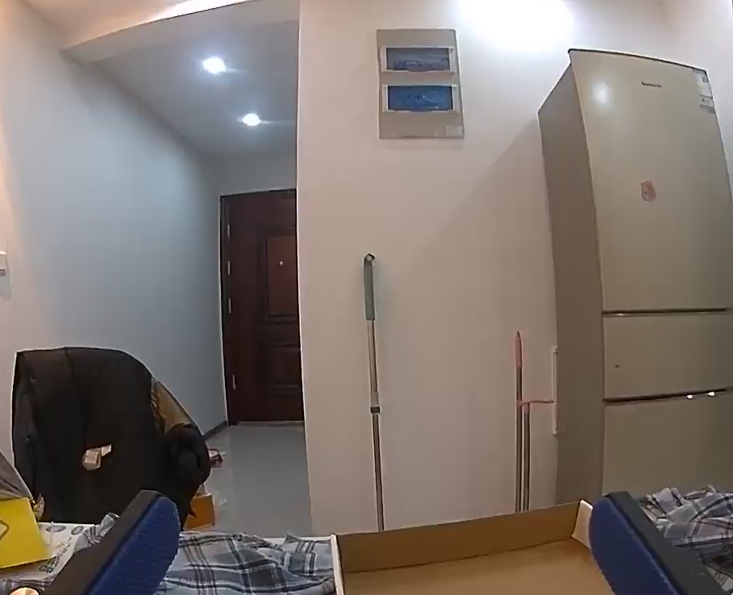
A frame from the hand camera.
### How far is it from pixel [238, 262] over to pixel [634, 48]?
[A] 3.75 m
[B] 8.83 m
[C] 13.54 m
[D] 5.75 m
[A] 3.75 m

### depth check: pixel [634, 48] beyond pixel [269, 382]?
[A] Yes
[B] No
[B] No

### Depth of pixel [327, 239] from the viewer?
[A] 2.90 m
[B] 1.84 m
[B] 1.84 m

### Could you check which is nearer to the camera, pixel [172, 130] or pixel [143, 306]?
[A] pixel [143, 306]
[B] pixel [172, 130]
[A] pixel [143, 306]

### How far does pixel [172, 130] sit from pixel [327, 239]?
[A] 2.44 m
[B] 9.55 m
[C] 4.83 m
[A] 2.44 m

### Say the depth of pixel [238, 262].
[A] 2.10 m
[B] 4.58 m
[B] 4.58 m

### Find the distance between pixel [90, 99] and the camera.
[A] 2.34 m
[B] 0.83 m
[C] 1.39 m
[A] 2.34 m

